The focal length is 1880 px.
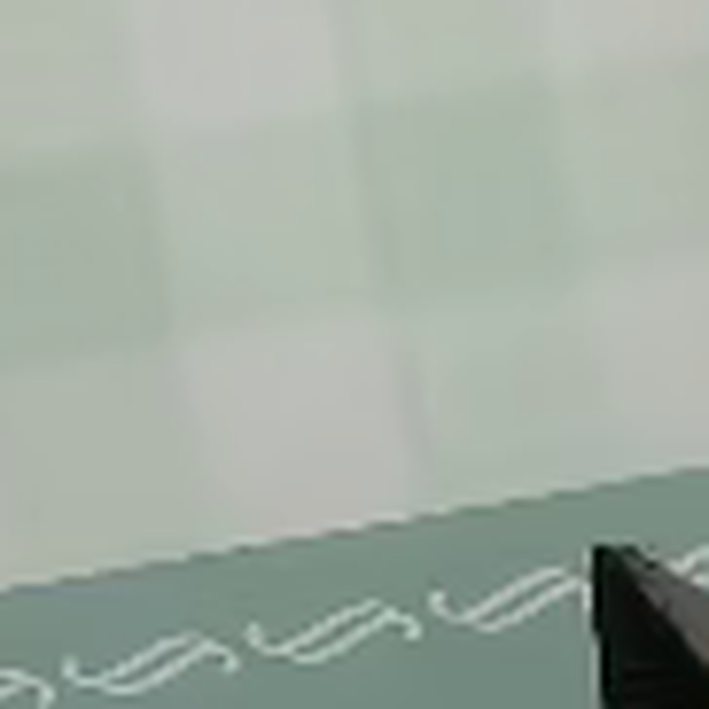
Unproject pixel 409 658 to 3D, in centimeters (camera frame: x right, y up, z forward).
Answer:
(1.0, -5.6, 34.8)

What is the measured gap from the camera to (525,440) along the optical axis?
13.89 inches

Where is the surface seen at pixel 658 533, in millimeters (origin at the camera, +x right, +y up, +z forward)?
(57, -33, 354)

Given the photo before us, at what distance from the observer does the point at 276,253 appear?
0.351m

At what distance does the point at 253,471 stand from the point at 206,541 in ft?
0.051

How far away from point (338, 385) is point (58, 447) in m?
0.053

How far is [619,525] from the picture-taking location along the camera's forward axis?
0.353 metres

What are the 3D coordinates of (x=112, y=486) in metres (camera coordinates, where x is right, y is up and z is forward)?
(-0.045, -0.025, 0.345)

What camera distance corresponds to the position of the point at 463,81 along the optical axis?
357mm

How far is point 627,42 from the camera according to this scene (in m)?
0.361

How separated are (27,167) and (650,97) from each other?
0.119 m

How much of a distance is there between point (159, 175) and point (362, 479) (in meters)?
0.068

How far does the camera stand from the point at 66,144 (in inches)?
13.73

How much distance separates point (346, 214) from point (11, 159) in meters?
0.064

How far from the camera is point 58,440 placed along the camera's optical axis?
34.5 centimetres

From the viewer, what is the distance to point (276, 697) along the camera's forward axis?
0.345m

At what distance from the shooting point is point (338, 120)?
354 millimetres

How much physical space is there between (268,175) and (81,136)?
3.6 cm
